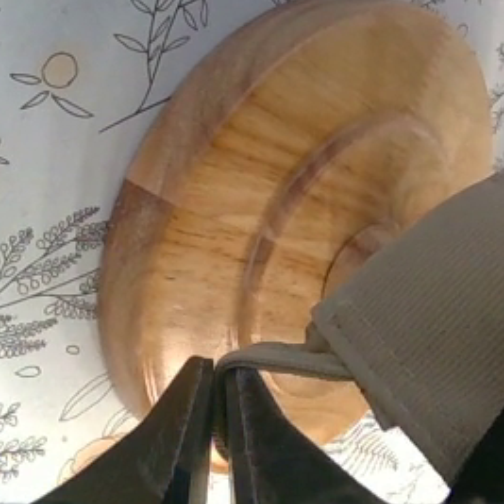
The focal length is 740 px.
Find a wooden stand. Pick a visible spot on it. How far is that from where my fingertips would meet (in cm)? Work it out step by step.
Where the fingertips would meet: at (213, 371), depth ≈ 14.9 cm
Wooden stand: at (335, 117), depth ≈ 19.7 cm
Ahead = object depth − fingertip depth = 19.7 − 14.9 = 4.8 cm
Right of the fingertips ≈ 3.1 cm
Down from the fingertips ≈ -6.2 cm
Distance = √(ahead² + right² + down²) = √(4.8² + 3.1² + (-6.2)²) = 8.4 cm
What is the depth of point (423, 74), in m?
0.218
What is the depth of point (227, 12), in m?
0.185
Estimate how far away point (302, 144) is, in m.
0.193
